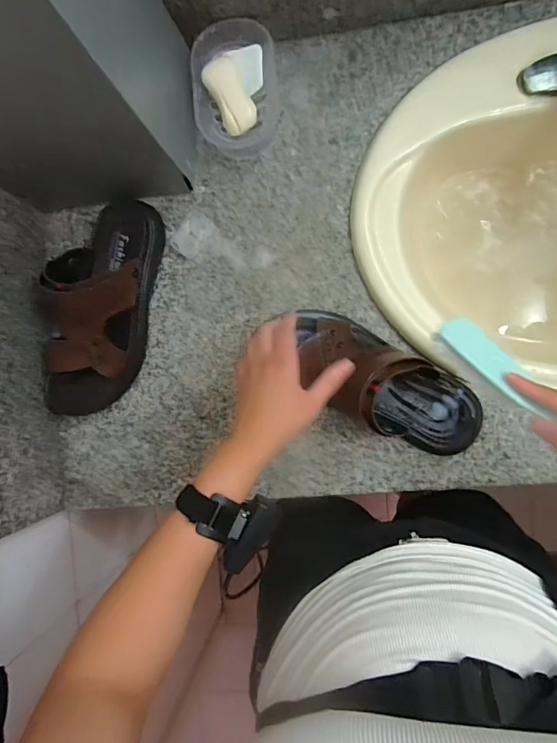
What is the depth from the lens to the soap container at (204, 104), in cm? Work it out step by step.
Edge pixels: (230, 18), (241, 158)
Real span across the view ≈ 17.8 cm
Span in the image = √((241 − 230)² + (158 − 18)²) = 140 px
Focal length ≈ 450 px
Depth = focal length × real span ÷ span in the image = 450 × 17.8 ÷ 140 = 57.2 cm
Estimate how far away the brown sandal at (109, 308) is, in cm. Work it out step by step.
Edge pixels: (117, 201), (78, 417)
Real span across the view ≈ 27.5 cm
Span in the image = √((117 − 78)² + (417 − 201)²) = 219 px
Depth = focal length × real span ÷ span in the image = 450 × 27.5 ÷ 219 = 56.5 cm
